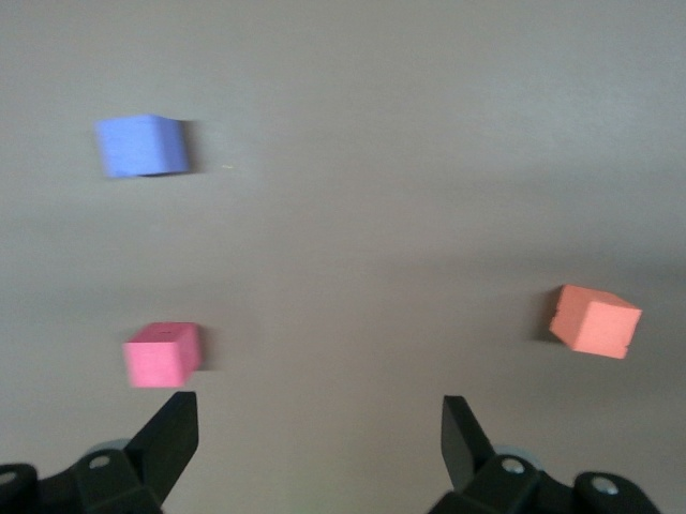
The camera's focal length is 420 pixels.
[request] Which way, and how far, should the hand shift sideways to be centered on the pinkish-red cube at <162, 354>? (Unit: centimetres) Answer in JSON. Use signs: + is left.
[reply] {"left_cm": 20.8}
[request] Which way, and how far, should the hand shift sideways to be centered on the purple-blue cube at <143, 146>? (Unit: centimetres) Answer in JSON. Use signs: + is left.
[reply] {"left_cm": 20.3}
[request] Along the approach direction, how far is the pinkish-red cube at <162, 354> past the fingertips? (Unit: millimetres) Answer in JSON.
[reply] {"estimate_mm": 320}
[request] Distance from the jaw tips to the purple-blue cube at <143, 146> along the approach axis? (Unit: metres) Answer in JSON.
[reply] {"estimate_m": 0.282}
